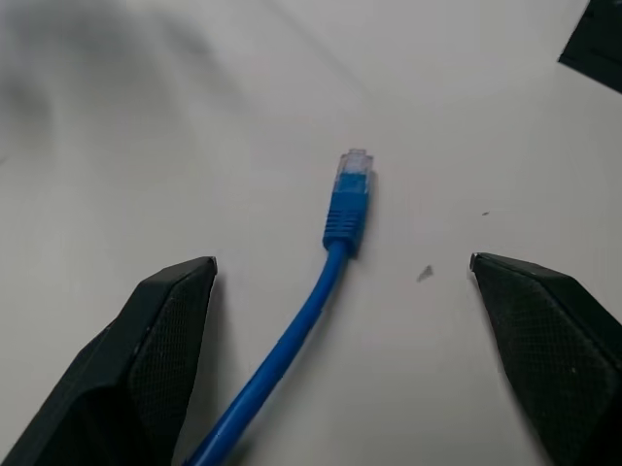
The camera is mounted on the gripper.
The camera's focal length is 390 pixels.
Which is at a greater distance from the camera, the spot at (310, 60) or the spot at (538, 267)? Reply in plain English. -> The spot at (310, 60) is more distant.
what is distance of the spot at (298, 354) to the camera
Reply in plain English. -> Estimated at 0.095 meters.
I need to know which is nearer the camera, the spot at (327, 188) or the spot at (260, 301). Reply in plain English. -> The spot at (260, 301) is closer.
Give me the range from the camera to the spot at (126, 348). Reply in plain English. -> Maybe 0.061 meters.
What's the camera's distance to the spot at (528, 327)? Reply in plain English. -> The depth is 0.075 meters.
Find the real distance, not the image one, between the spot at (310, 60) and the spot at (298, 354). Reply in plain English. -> Somewhere around 0.147 meters.
